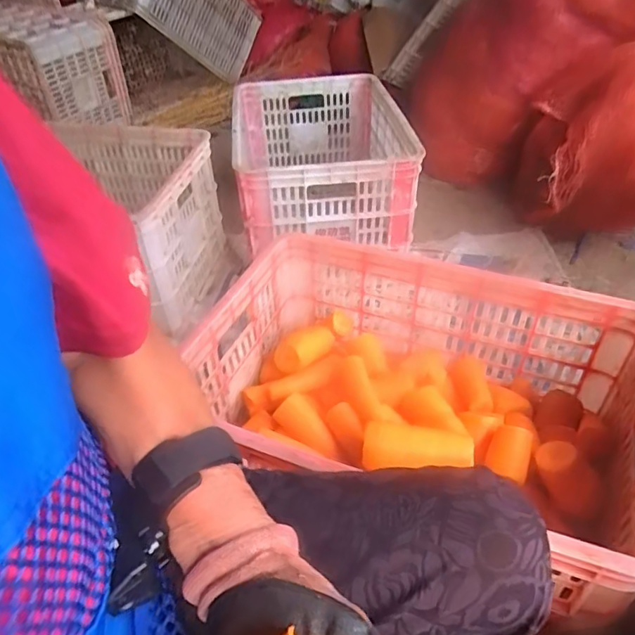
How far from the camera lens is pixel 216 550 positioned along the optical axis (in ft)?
0.913

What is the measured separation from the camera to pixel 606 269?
3.930ft

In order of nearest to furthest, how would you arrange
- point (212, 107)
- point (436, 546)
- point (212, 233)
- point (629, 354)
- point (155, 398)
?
point (436, 546) < point (155, 398) < point (629, 354) < point (212, 233) < point (212, 107)

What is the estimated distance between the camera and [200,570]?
0.919ft

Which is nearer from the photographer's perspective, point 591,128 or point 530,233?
point 591,128

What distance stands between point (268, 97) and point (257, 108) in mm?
39

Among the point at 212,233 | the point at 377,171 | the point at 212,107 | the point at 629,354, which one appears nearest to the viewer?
the point at 629,354

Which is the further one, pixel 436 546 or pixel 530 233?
pixel 530 233

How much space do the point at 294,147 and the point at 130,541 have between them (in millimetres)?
1224

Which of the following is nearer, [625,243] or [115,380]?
[115,380]

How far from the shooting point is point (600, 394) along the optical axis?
0.724 m

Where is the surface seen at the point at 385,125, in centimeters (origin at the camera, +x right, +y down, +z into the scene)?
(15.6, -44.3, 120.7)

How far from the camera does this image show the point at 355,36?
70.40 inches

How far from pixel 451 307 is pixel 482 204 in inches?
28.37

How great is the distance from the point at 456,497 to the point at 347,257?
0.496 meters

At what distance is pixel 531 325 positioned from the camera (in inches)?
27.99

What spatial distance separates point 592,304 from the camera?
65.6 cm

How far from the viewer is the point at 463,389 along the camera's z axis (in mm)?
745

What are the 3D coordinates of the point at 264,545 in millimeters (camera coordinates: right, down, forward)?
(-28, 120, 276)

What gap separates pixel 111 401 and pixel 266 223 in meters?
0.745

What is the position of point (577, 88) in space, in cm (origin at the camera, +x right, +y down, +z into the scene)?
(51.5, -45.3, 103.6)

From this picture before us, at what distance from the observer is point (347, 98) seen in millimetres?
1342

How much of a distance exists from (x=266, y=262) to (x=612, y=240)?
2.922 feet
